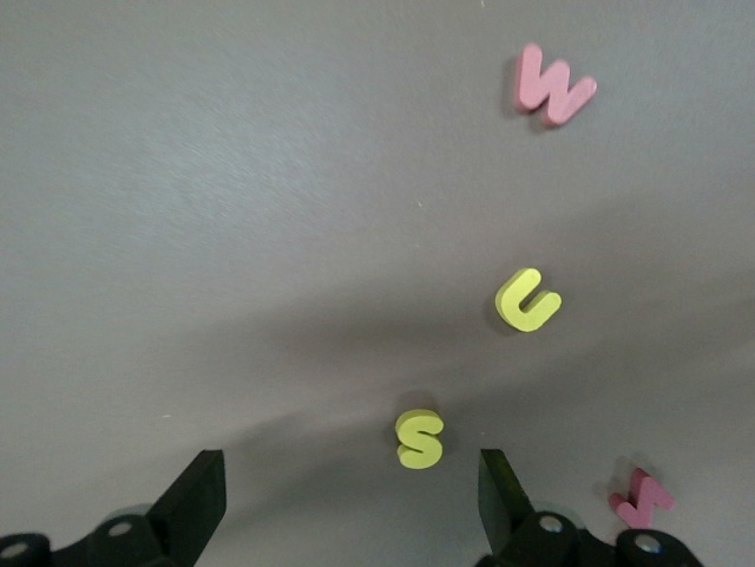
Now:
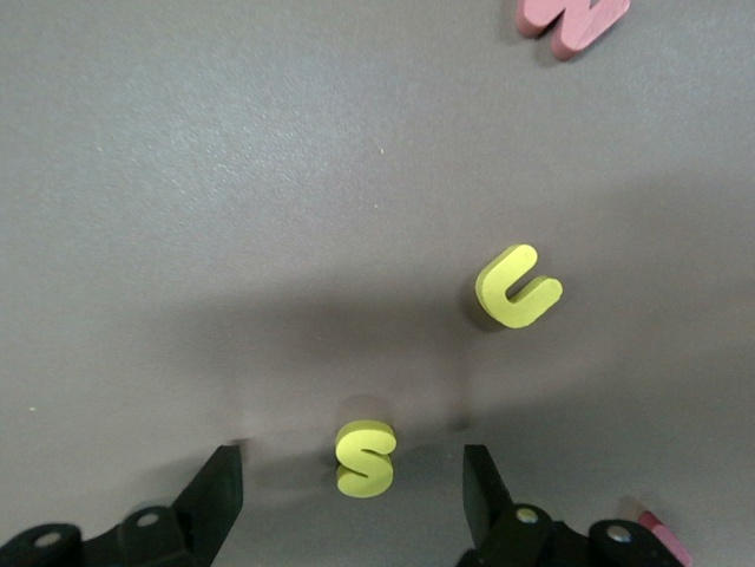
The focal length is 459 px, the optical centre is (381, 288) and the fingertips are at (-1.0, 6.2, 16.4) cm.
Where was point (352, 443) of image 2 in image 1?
[410, 427]
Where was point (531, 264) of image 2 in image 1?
[537, 282]
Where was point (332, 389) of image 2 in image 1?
[388, 386]
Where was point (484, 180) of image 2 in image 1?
[497, 221]
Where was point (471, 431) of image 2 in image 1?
[498, 414]
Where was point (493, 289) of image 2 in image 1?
[509, 304]
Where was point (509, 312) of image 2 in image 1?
[522, 320]
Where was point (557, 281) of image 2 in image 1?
[557, 294]
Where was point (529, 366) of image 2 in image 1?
[539, 360]
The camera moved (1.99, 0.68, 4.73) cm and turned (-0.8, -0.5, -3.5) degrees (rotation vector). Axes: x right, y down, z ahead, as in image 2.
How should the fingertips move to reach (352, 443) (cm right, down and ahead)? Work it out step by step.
In image 1: (410, 427)
Lens distortion: small
Corrected for the turn = (410, 427) rotated by (0.8, 0.5, 3.5) degrees = (406, 422)
Disparity in x = 406 - 352 = 54 px
Pixels from centre = 406 - 381 = 25 px
Depth = (focal length * move right - pixels from centre * move ahead) / disparity = (459 * 1.99 - 25 * 4.73) / 54 = (913.41 - 118.25) / 54 = 795.16 / 54 = 14.7 cm
Right of the camera = (x - centre x) * depth / focal length = (352 - 381) * 14.7 / 459 = -0.9 cm
Down from the camera = (y - centre y) * depth / focal length = (443 - 288) * 14.7 / 459 = 5.0 cm
Offset = (right, down, depth) - fingertips = (-0.9, 5.0, 14.7) - (-1.0, 6.2, 16.4) = (0.1, -1.2, -1.7) cm
Between the fingers? maybe
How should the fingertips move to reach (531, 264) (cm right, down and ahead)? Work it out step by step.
In image 1: (537, 282)
Lens distortion: small
Corrected for the turn = (537, 282) rotated by (0.8, 0.5, 3.5) degrees = (542, 285)
Disparity in y = 285 - 264 = 21 px
Pixels from centre = 285 - 288 = -3 px
Depth = (focal length * move down - pixels from centre * move ahead) / disparity = (459 * 0.68 - (-3) * 4.73) / 21 = (312.12 - (-14.19)) / 21 = 326.31 / 21 = 15.5 cm
Right of the camera = (x - centre x) * depth / focal length = (531 - 381) * 15.5 / 459 = 5.1 cm
Down from the camera = (y - centre y) * depth / focal length = (264 - 288) * 15.5 / 459 = -0.8 cm
Offset = (right, down, depth) - fingertips = (5.1, -0.8, 15.5) - (-1.0, 6.2, 16.4) = (6.1, -7.0, -0.9) cm
Between the fingers? no
